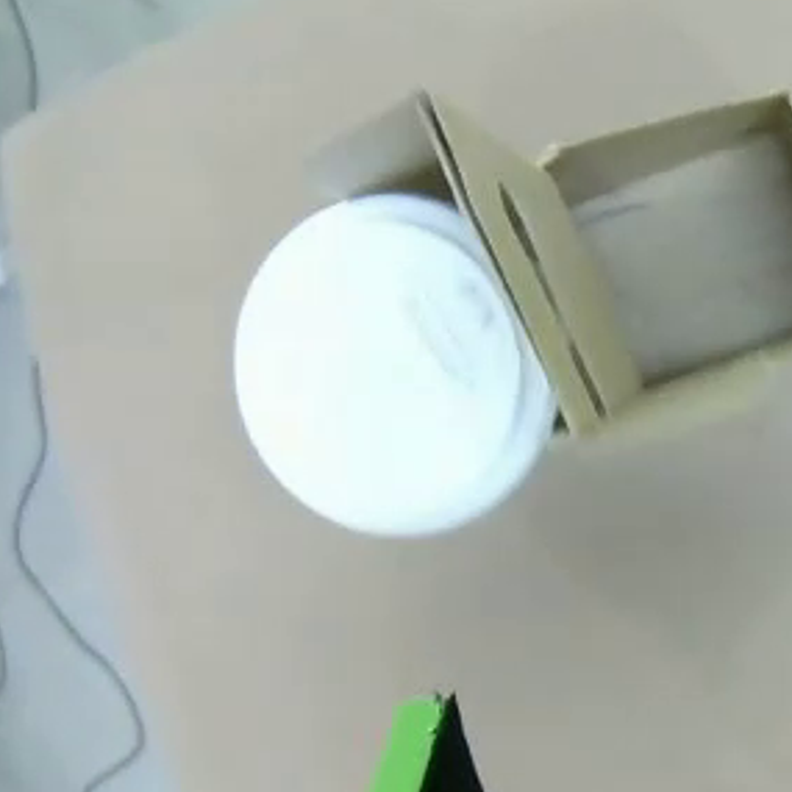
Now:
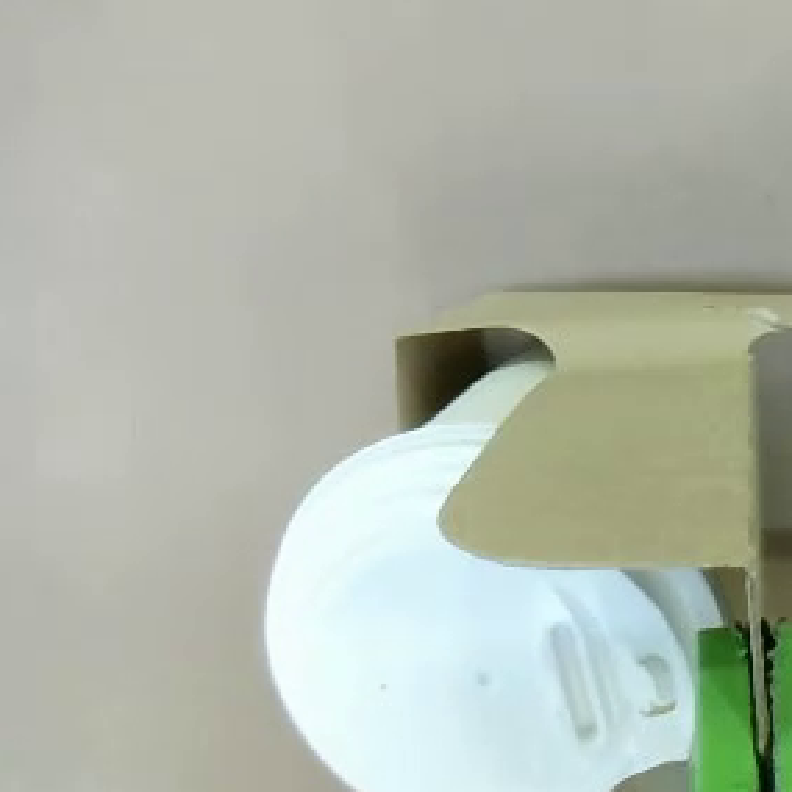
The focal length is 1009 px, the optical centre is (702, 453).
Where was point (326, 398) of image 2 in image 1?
out of view
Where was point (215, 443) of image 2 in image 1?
out of view
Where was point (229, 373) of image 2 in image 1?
out of view
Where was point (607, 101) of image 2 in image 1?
out of view
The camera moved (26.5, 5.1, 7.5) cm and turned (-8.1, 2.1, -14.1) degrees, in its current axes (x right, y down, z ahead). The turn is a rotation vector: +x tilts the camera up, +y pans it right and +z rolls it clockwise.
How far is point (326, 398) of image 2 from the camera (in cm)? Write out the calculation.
Same point in image 1: out of view, so can't triangulate
Estimated depth ≈ 36.7 cm
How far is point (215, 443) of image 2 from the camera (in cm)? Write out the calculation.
Same point in image 1: out of view, so can't triangulate
Estimated depth ≈ 37.4 cm
